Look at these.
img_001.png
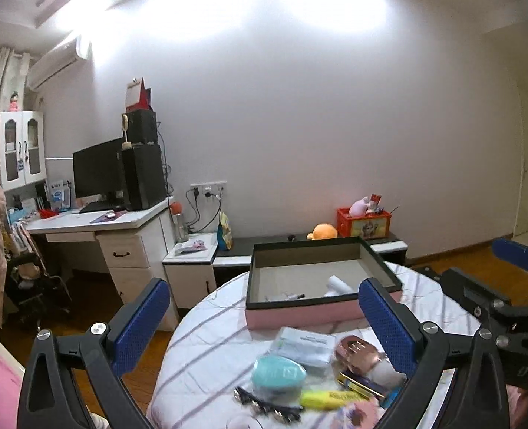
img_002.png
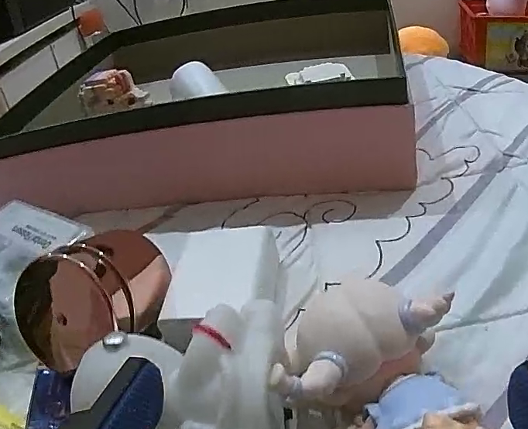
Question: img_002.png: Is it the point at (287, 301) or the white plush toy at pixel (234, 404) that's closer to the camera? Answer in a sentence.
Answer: The white plush toy at pixel (234, 404) is closest.

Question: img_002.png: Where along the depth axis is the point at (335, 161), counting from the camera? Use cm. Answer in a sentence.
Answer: I'd say 23.1 centimetres.

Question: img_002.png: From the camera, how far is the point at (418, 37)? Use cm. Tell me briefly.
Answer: Roughly 101.4 centimetres.

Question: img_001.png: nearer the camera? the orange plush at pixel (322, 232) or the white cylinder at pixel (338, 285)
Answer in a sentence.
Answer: The white cylinder is closest.

